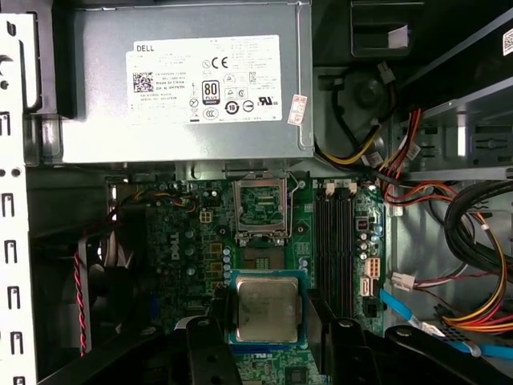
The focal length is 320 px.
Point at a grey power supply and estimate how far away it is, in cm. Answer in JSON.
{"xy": [180, 80], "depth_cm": 16.0}
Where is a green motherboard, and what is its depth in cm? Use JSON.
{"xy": [188, 257], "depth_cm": 30.9}
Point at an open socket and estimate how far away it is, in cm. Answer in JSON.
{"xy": [260, 258], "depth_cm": 30.6}
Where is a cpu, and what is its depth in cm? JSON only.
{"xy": [268, 308], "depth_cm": 15.5}
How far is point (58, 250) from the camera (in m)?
0.166
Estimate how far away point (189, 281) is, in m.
0.310
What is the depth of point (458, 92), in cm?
21.8
